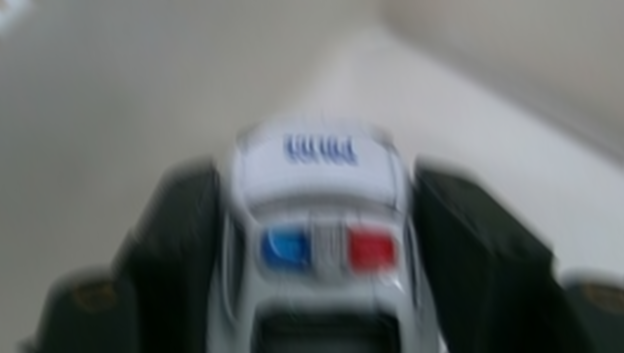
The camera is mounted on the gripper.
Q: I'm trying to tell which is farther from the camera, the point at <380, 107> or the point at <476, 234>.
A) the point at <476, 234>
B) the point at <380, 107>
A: B
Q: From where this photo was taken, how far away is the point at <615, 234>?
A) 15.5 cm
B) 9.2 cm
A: A
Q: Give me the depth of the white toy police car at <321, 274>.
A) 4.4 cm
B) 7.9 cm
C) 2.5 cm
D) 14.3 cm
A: B
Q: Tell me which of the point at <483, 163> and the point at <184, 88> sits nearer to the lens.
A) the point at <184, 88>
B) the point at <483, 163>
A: A
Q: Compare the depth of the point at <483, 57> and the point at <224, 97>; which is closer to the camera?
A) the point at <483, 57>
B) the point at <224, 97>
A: B
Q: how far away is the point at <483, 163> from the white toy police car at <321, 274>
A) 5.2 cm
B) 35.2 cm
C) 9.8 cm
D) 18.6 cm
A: C
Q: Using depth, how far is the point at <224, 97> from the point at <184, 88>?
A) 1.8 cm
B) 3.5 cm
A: A
